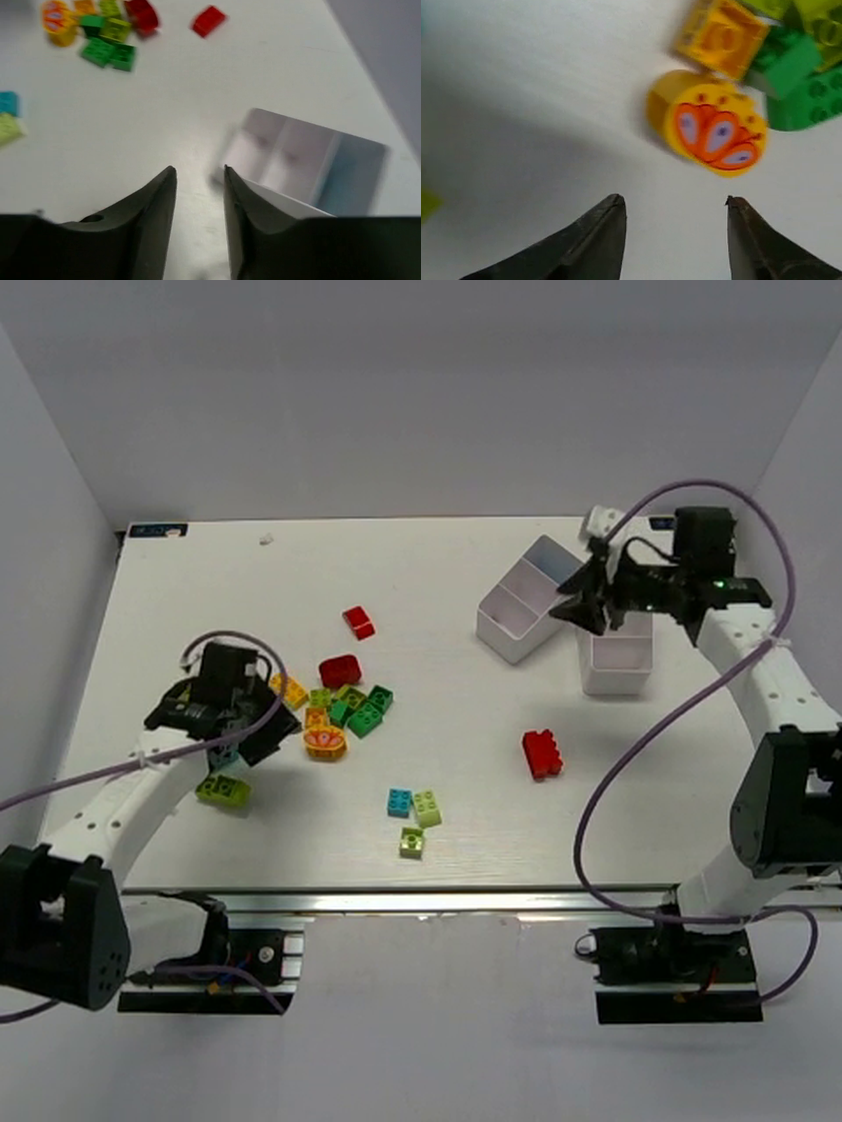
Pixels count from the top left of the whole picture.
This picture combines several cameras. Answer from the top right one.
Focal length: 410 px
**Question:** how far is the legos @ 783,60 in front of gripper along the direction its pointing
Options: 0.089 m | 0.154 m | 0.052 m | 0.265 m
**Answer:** 0.089 m

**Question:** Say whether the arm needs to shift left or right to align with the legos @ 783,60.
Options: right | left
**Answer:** right

